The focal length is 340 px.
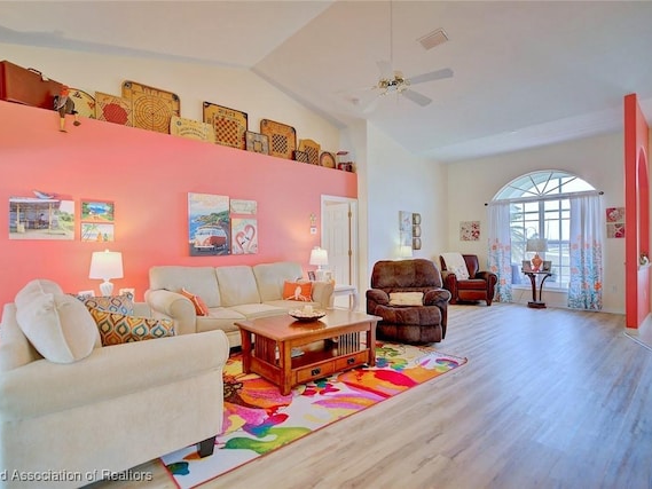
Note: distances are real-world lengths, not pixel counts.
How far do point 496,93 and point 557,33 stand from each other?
120 centimetres

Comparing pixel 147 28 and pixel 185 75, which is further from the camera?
pixel 185 75

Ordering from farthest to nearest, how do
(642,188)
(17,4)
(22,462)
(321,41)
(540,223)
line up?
(540,223) > (642,188) > (321,41) > (17,4) > (22,462)

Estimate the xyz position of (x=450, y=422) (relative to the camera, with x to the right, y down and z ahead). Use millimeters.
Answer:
(862, 1235, 2424)

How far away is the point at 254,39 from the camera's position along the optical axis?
4.48 meters

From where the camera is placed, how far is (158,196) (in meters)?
4.23

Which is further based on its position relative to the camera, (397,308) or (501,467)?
(397,308)

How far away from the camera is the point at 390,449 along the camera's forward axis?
6.85ft

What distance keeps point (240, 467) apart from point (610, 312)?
7.17m

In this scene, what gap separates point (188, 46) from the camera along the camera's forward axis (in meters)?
4.30

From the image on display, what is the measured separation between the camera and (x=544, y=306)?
6.81 m

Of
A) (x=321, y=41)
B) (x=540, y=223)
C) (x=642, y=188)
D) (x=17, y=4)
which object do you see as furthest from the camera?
(x=540, y=223)

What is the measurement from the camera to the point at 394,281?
16.4 feet

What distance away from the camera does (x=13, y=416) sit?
54.4 inches

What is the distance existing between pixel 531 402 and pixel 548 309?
4.73 meters

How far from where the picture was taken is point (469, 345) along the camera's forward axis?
4.27m

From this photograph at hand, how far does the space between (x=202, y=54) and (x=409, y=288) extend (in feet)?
14.2

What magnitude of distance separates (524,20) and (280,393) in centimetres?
456

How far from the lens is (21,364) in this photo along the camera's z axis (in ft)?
4.85

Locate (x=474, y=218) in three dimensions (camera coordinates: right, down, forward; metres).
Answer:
(3.45, -0.61, 8.16)

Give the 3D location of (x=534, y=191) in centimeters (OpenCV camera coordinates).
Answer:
(434, -110, 737)

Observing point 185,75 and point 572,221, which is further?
point 572,221

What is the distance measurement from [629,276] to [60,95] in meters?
7.39
